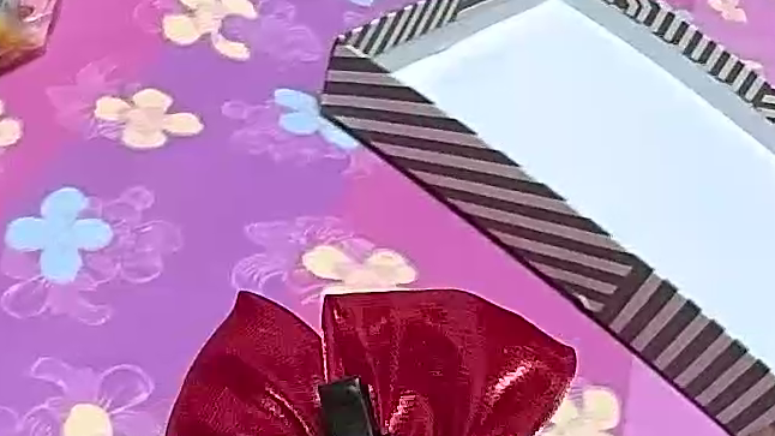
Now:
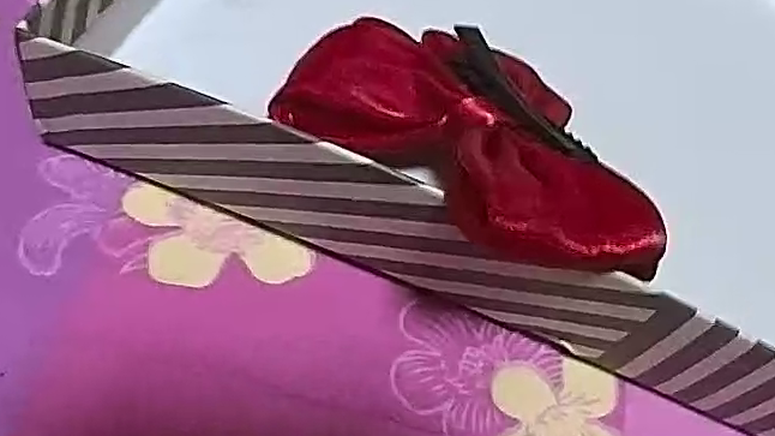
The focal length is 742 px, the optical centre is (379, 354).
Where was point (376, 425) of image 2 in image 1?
hidden
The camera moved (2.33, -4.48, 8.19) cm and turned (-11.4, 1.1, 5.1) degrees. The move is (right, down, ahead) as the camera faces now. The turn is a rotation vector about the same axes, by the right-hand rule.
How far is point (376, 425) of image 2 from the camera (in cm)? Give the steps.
In image 1: hidden, so can't triangulate
Depth by eye ≈ 15.4 cm
